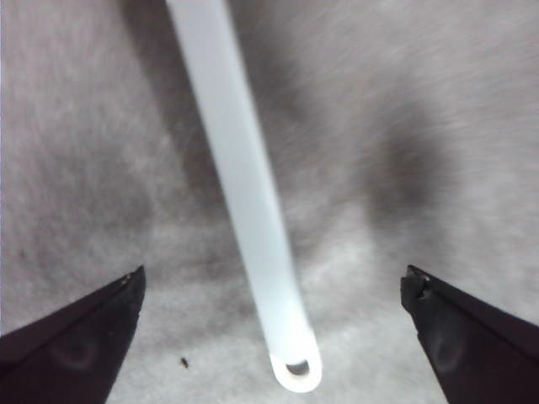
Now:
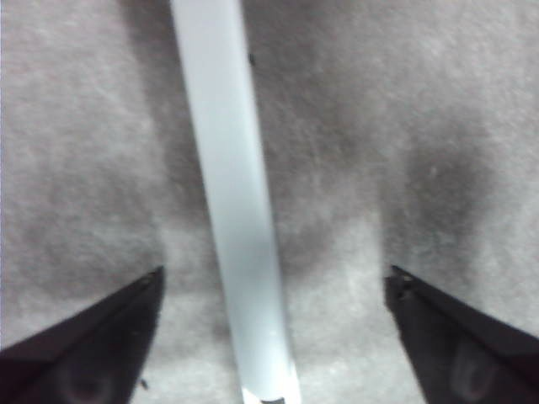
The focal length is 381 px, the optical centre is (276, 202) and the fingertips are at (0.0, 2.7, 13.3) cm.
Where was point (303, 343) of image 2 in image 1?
[318, 314]
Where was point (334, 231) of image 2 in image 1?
[333, 215]
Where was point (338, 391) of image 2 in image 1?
[353, 353]
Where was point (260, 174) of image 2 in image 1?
[267, 171]
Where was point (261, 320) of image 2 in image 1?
[282, 296]
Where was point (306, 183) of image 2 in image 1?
[306, 175]
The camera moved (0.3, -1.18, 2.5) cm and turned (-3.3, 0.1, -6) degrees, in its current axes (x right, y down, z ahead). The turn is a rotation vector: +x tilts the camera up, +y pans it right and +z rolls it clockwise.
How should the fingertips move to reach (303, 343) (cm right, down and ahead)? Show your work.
In image 1: (318, 314)
Lens distortion: small
With the camera's turn undone = (318, 314) rotated by (3.3, -0.1, 6) degrees = (306, 294)
Shift in y = 294 − 343 = -49 px
Pixels from centre = 294 − 202 = 92 px
Depth = (focal length × move down − pixels from centre × move ahead) / shift = (381 × (-1.18) − 92 × 2.5) / (-49) = (-449.58 − 230) / (-49) = -679.58 / (-49) = 13.9 cm
Right of the camera = (x − centre x) × depth / focal length = (303 − 276) × 13.9 / 381 = 1.0 cm
Down from the camera = (y − centre y) × depth / focal length = (343 − 202) × 13.9 / 381 = 5.1 cm
Offset = (right, down, depth) − fingertips = (1.0, 5.1, 13.9) − (0.0, 2.7, 13.3) = (1.0, 2.4, 0.6) cm
Between the fingers? no
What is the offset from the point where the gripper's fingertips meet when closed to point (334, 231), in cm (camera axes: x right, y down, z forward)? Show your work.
In image 1: (333, 215)
Lens distortion: small
With the camera's turn undone = (333, 215) rotated by (3.3, -0.1, 6) degrees = (332, 199)
Shift in y = 199 − 231 = -32 px
Pixels from centre = 199 − 202 = -3 px
Depth = (focal length × move down − pixels from centre × move ahead) / shift = (381 × (-1.18) − (-3) × 2.5) / (-32) = (-449.58 − (-7.5)) / (-32) = -442.08 / (-32) = 13.8 cm
Right of the camera = (x − centre x) × depth / focal length = (334 − 276) × 13.8 / 381 = 2.1 cm
Down from the camera = (y − centre y) × depth / focal length = (231 − 202) × 13.8 / 381 = 1.1 cm
Offset = (right, down, depth) − fingertips = (2.1, 1.1, 13.8) − (0.0, 2.7, 13.3) = (2.1, -1.6, 0.5) cm
Between the fingers? maybe
